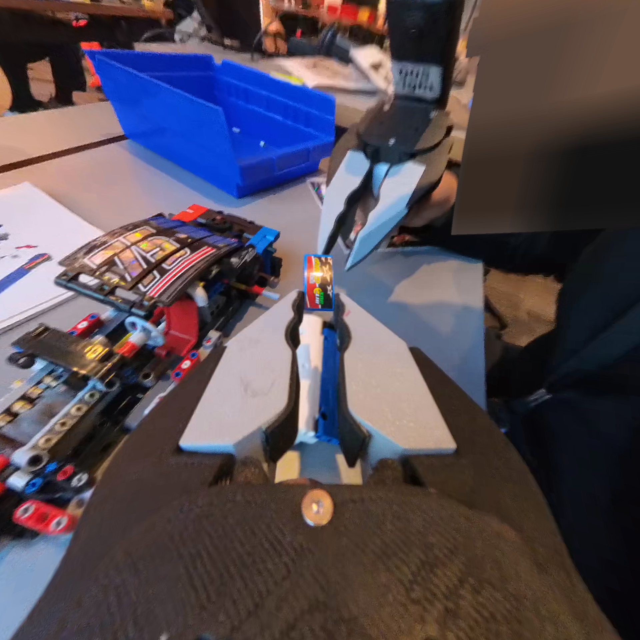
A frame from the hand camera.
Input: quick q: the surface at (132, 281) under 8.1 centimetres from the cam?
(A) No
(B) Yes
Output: (A)
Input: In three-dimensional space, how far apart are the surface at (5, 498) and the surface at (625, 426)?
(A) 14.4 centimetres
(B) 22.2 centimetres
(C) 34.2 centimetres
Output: (C)
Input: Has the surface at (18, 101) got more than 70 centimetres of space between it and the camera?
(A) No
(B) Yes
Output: (B)
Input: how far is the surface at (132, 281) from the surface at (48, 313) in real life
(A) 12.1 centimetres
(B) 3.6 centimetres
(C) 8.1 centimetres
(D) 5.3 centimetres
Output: (A)
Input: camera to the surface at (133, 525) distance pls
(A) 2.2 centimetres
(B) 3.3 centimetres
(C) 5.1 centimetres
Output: (C)
